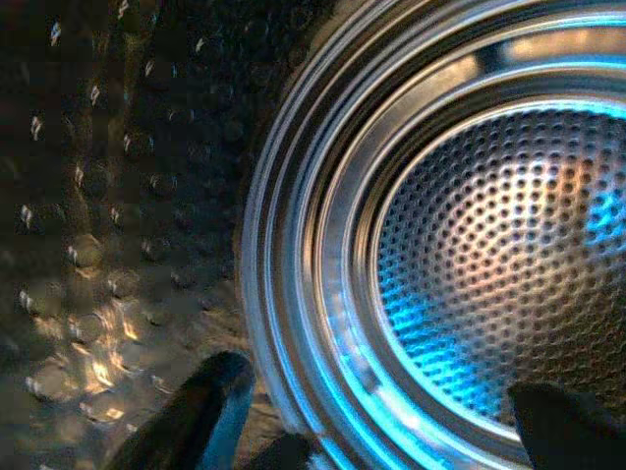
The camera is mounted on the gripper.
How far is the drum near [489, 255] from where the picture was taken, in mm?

391

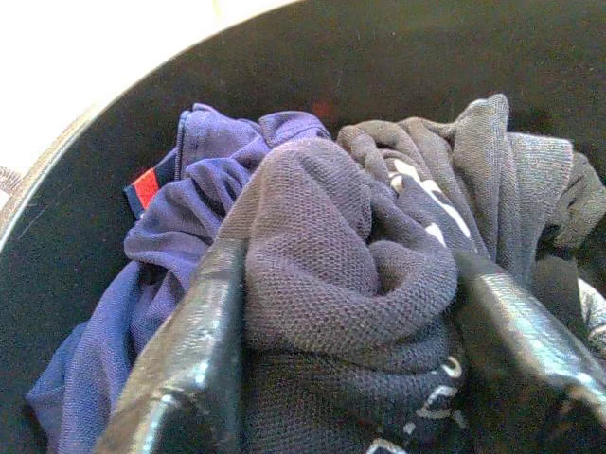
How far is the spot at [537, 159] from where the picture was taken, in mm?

154

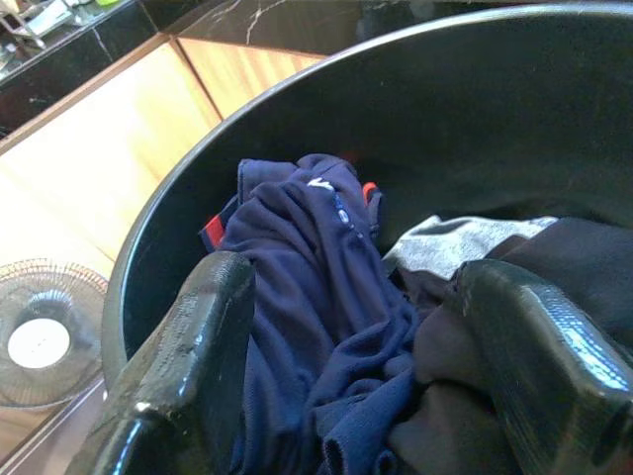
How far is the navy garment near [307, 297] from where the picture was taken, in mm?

193

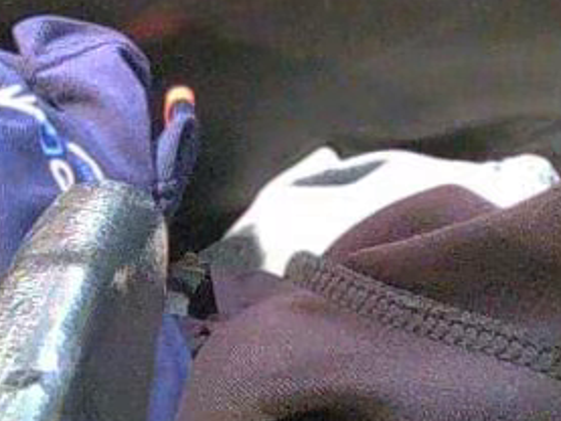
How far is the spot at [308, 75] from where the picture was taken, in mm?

287

